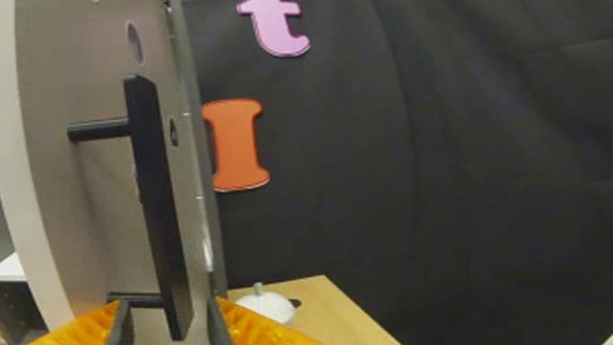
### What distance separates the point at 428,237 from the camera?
45.6 inches

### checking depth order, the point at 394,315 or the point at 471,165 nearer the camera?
the point at 471,165

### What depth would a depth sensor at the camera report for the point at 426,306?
46.3 inches

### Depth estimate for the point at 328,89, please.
43.2 inches

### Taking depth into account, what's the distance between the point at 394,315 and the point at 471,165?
25.1 inches

